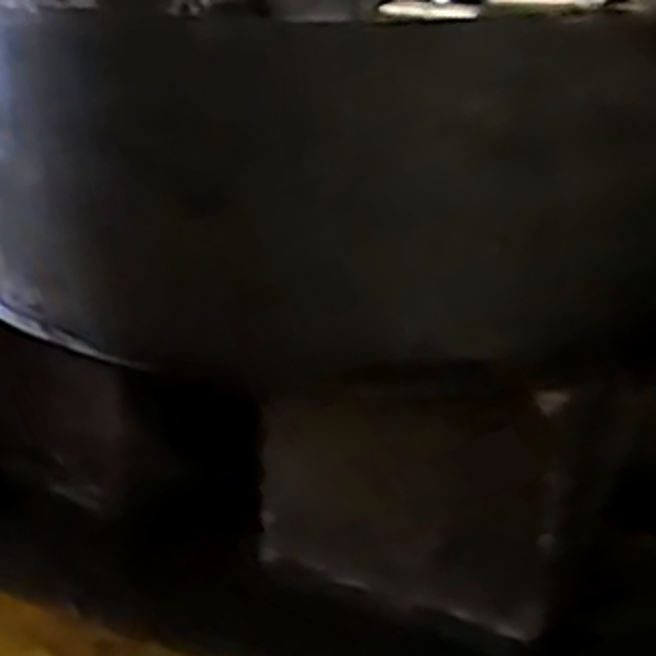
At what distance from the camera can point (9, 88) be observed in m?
0.65

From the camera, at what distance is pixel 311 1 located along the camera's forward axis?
806 millimetres

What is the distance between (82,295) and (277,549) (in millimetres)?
246

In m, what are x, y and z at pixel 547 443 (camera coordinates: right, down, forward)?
(0.116, 0.062, 0.664)

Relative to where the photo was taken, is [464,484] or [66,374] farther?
[66,374]

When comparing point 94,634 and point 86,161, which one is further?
point 94,634

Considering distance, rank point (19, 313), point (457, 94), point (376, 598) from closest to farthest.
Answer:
point (457, 94), point (19, 313), point (376, 598)

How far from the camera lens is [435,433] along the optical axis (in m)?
0.70

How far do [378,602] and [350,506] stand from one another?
0.07 meters

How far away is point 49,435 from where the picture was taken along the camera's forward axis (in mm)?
836

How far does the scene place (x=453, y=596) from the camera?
2.489 feet

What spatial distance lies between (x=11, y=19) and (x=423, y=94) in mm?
223

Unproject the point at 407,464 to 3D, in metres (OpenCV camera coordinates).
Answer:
(0.046, 0.080, 0.720)

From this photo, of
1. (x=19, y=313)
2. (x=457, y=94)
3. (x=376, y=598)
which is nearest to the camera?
(x=457, y=94)

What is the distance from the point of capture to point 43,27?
1.996ft

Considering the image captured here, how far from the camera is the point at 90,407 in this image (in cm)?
80.8

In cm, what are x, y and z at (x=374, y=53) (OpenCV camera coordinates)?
(2.5, -15.2, 66.7)

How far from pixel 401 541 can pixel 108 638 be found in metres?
0.19

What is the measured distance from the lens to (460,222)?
612mm

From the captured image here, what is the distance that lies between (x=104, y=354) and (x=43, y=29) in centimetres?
17.9

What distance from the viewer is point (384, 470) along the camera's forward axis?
0.73m

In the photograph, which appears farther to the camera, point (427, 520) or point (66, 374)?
point (66, 374)

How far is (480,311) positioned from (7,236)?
0.911ft
